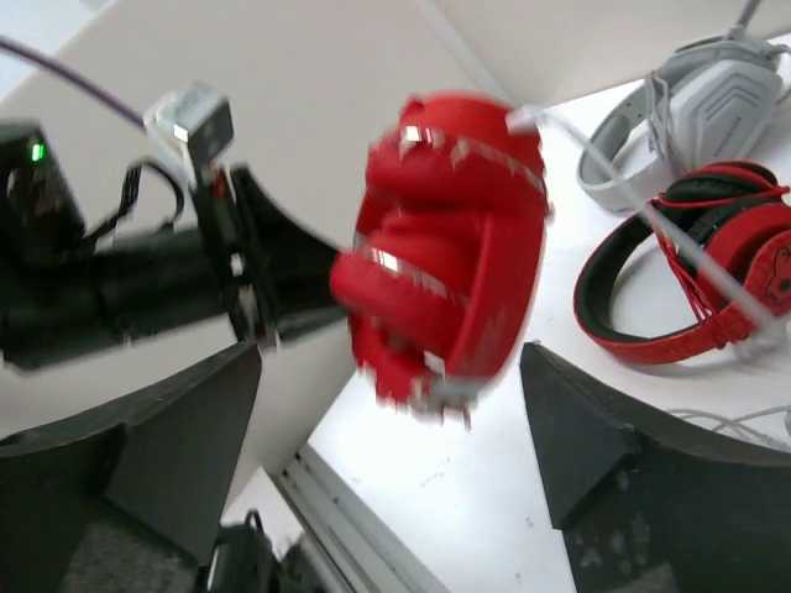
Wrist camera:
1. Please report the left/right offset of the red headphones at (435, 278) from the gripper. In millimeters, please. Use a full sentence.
Measured left/right from the fingertips, the red headphones at (435, 278) sits 17 millimeters right.
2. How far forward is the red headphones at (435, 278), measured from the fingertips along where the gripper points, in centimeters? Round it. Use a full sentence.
Only counting the approach direction, the red headphones at (435, 278) is forward of the fingertip plane by 5 centimeters.
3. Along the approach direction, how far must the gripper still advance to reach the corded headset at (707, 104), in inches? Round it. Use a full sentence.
To be level with the corded headset at (707, 104), the gripper must still advance 13 inches.
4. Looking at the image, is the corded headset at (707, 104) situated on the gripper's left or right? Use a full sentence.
The lateral correction needed for the corded headset at (707, 104) is to the right.
